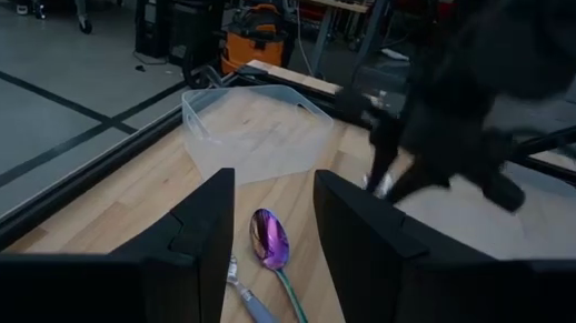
fingertip approach distance the purple spoon at (271, 240):
0.21 m.
Up/down (gripper camera) from the gripper axis to the purple spoon at (271, 240):
Down.
